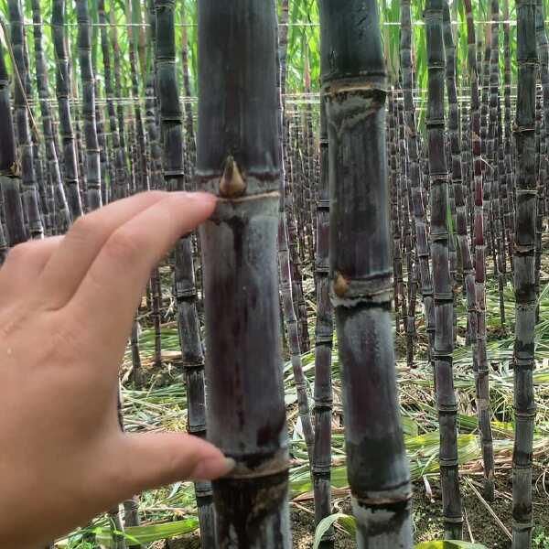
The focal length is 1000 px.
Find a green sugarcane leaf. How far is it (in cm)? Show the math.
Location: (150, 532)
Endpoints: (97, 539), (198, 525)
Size in the image = sqrt((198 - 97)^2 + (539 - 525)^2) = 102 px
Physical size: about 25.3 cm
Distance from the camera = focal length * physical size / size in the image = 1000 * 25.3 / 102 = 248.0 cm
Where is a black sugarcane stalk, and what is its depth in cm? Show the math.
Location: (323, 353)
Endpoints: (323, 101), (323, 547)
Size in the image = 547 - 101 = 446 px
Physical size: about 94.0 cm
Distance from the camera = focal length * physical size / size in the image = 1000 * 94.0 / 446 = 210.8 cm
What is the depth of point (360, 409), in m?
1.188
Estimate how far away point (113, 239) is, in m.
1.067
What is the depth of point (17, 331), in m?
1.078
